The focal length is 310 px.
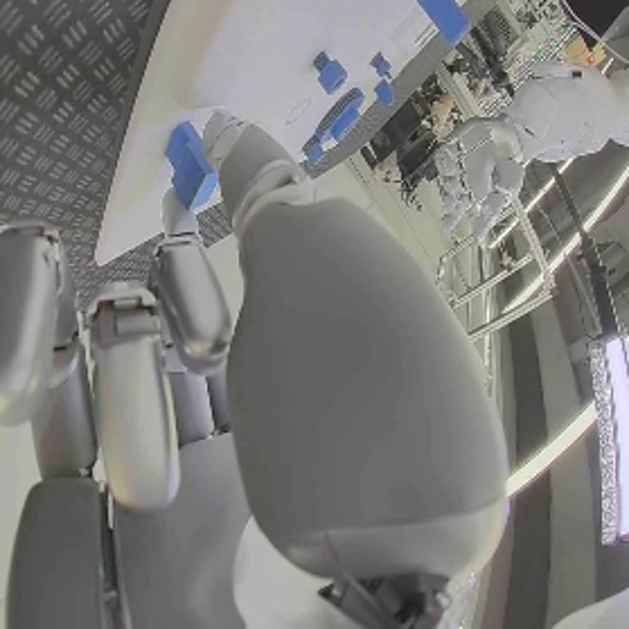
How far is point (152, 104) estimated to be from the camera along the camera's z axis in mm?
86

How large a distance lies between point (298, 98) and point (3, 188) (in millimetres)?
172

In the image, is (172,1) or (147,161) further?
(147,161)

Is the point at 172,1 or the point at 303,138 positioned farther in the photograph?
the point at 303,138

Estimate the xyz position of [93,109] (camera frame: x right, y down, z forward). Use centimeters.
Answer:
(-7.3, -5.3, 7.3)

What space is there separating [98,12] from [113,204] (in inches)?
3.30

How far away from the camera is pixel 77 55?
0.176ft

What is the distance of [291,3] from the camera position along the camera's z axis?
0.266 ft

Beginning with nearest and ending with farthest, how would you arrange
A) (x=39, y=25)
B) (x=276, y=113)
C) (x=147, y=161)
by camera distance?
1. (x=39, y=25)
2. (x=147, y=161)
3. (x=276, y=113)

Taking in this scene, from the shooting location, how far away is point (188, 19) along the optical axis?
6.6 centimetres

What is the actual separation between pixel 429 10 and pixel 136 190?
0.17 metres

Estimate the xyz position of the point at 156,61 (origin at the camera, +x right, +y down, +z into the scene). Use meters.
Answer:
(-0.050, -0.065, 0.075)

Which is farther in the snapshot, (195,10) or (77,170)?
(77,170)

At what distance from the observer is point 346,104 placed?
0.861ft

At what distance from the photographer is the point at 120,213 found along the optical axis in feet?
0.43

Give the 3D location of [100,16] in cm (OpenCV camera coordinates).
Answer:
(-5.6, -6.2, 5.0)

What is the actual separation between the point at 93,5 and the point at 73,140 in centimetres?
4.4

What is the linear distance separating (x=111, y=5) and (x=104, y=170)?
6.6 centimetres

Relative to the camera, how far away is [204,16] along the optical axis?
0.07 meters

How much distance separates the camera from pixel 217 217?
11.57 inches

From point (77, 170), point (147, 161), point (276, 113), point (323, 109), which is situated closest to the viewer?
point (77, 170)

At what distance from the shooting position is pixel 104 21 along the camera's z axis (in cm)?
5.2

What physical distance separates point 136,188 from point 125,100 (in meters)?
0.05
